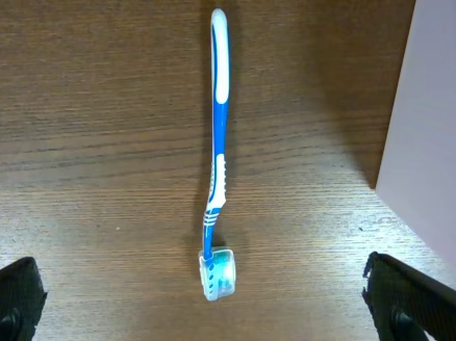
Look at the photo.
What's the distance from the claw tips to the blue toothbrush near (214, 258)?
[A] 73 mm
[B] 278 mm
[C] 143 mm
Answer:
C
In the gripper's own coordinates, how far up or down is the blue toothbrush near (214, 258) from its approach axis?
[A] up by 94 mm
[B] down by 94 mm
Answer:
B
